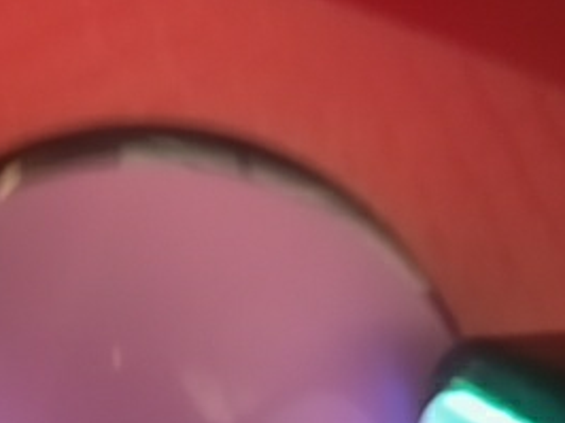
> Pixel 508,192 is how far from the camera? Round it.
Approximately 4 inches
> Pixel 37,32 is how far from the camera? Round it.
Approximately 4 inches
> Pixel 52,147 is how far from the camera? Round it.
Approximately 4 inches
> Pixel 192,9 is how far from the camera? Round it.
Approximately 4 inches
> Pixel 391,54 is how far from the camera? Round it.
Approximately 4 inches
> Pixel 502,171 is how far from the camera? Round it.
Approximately 4 inches
